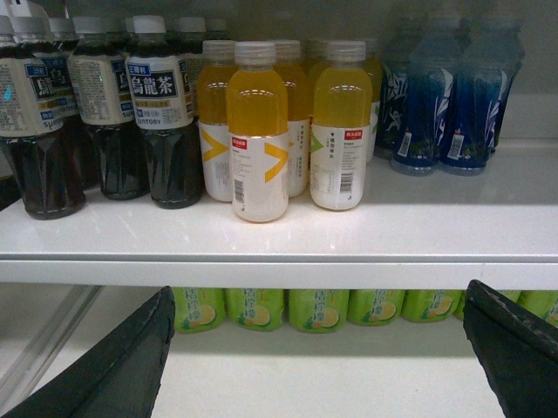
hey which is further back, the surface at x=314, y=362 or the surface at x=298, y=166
Of the surface at x=314, y=362 and the surface at x=298, y=166, the one sitting further away is the surface at x=314, y=362.
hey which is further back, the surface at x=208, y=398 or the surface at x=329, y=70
Of the surface at x=208, y=398 and the surface at x=329, y=70, the one sitting further away is the surface at x=208, y=398.
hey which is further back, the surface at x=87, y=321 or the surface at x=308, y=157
Of the surface at x=87, y=321 and the surface at x=308, y=157, the one sitting further away is the surface at x=87, y=321.
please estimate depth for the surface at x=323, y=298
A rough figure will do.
The distance between the lens and the surface at x=323, y=298 is 55 cm.
